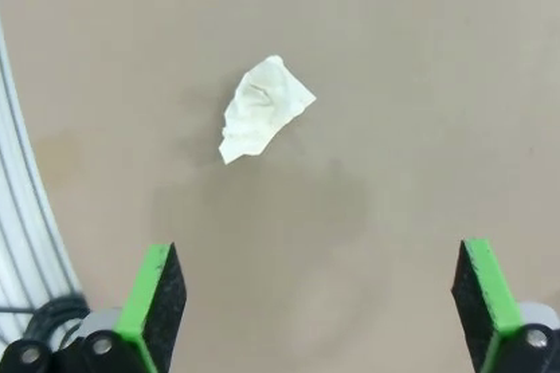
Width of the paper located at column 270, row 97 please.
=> 4.1 centimetres
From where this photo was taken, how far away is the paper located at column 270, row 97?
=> 34.9 centimetres
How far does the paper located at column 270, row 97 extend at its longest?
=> 7.2 centimetres
